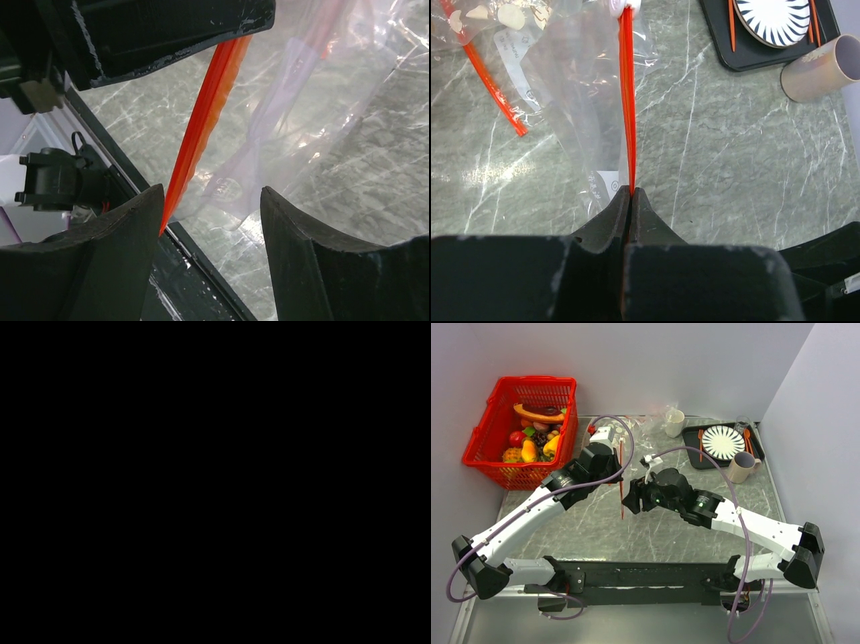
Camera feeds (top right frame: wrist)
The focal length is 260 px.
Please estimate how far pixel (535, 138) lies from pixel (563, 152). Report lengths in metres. 0.044
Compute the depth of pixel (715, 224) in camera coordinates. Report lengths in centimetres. 45.8
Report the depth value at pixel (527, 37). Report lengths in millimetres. 389
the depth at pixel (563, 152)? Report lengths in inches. 15.3
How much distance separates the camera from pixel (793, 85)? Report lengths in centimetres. 51.9
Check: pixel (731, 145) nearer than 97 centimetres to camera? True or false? true
